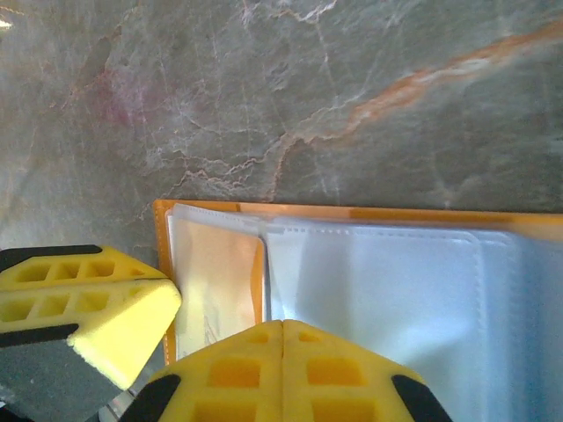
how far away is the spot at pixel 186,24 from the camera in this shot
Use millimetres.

125 millimetres.

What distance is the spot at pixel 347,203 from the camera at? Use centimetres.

9.1 centimetres.

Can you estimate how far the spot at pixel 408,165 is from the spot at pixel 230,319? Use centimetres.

8.3 centimetres.

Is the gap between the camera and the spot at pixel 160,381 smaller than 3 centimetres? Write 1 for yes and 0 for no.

0

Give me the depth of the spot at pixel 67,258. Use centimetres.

14.0 centimetres.

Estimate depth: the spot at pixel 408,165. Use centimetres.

7.9 centimetres.

